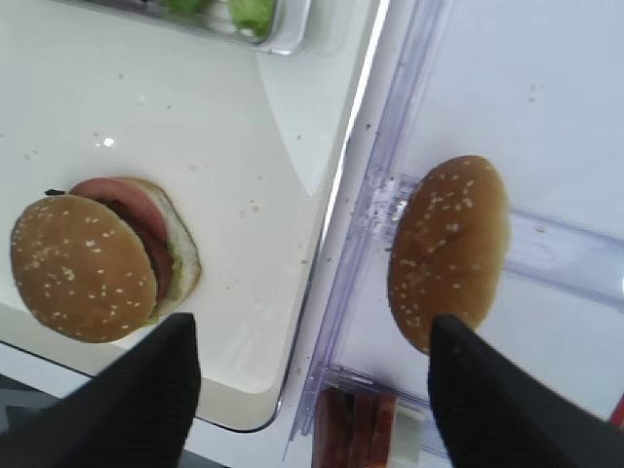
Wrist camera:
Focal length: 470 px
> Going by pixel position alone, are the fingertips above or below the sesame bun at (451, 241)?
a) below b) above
a
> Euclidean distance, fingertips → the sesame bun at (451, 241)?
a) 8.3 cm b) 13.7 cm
a
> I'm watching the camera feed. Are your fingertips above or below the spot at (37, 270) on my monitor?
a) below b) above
a
